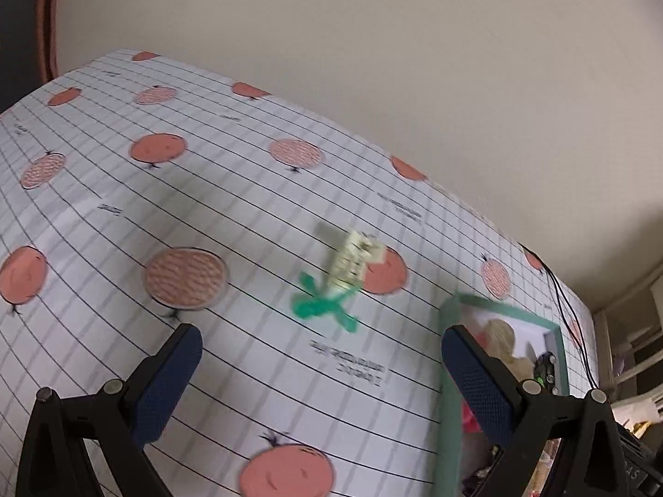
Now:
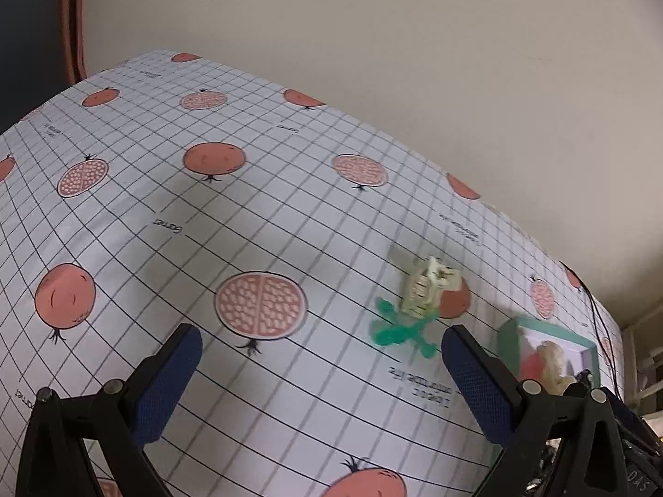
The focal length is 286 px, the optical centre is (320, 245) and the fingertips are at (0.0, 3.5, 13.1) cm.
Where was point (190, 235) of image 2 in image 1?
[129, 216]
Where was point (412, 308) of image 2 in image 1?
[336, 281]
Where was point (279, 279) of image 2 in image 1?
[204, 254]
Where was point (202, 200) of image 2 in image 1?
[143, 186]
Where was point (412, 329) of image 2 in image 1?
[333, 301]
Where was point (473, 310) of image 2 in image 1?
[410, 287]
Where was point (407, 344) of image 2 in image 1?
[329, 318]
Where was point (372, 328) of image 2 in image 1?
[293, 301]
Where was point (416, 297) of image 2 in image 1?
[338, 270]
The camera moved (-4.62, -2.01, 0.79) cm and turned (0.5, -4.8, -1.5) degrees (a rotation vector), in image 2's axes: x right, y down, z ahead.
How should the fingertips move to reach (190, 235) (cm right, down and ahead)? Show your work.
Same point in image 1: (129, 216)
Lens distortion: too large to triangulate
Depth ≈ 22.9 cm
Right of the camera ≈ -11.2 cm
Down from the camera ≈ -0.9 cm
From the fingertips = (right, down, depth) - fingertips = (-11.2, -0.9, 22.9) - (0.0, 3.5, 13.1) = (-11.2, -4.4, 9.8) cm
Is that point where the fingertips would close? no
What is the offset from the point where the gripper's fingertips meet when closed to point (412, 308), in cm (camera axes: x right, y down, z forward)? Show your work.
Same point in image 1: (336, 281)
Lens distortion: too large to triangulate
Depth ≈ 23.1 cm
Right of the camera ≈ 8.0 cm
Down from the camera ≈ 5.4 cm
From the fingertips = (right, down, depth) - fingertips = (8.0, 5.4, 23.1) - (0.0, 3.5, 13.1) = (8.0, 1.9, 10.0) cm
Is that point where the fingertips would close? no
